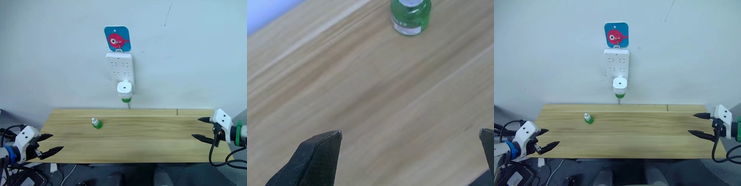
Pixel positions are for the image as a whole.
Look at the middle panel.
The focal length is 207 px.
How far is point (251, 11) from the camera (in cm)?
23.9
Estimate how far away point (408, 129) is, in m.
0.222
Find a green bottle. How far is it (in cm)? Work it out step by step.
Location: (410, 14)
Endpoints: (391, 15), (429, 15)
Size in the image = 429 − 391 = 38 px
Physical size ≈ 4.0 cm
Depth = focal length × physical size / size in the image = 207 × 4.0 / 38 = 21.8 cm
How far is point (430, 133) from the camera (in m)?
0.220
